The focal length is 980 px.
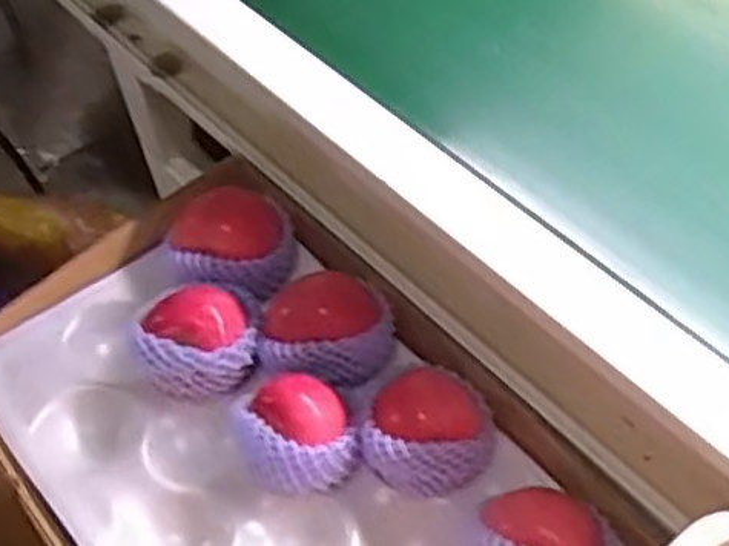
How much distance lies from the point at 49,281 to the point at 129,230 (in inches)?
3.11

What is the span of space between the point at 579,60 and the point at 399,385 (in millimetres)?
897

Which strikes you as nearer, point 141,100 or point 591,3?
point 141,100

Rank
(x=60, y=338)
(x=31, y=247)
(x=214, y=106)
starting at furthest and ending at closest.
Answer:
(x=31, y=247), (x=214, y=106), (x=60, y=338)

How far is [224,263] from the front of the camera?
798mm

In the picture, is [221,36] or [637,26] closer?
[221,36]

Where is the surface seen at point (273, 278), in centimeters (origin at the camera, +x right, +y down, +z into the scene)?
(-7.6, 0.5, 81.6)

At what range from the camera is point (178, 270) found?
0.806m

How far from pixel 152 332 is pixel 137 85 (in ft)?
1.177

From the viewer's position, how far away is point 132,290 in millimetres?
830

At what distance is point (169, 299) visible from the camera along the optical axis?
0.771 meters

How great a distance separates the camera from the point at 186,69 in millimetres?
975

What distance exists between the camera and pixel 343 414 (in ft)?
2.330

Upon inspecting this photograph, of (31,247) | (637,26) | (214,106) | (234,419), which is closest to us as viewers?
(234,419)

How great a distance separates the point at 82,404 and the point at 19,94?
691mm

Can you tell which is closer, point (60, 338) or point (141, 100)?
point (60, 338)

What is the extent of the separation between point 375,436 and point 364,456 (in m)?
0.018

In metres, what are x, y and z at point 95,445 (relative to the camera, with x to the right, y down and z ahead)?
(-0.213, 0.137, 0.770)

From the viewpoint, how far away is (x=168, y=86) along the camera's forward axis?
0.979 m

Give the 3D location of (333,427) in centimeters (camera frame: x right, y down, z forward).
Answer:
(-2.2, 11.1, 70.6)

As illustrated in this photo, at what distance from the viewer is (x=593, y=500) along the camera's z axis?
0.692 meters

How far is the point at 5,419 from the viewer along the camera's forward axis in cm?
75.7

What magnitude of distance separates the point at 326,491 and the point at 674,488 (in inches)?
9.72
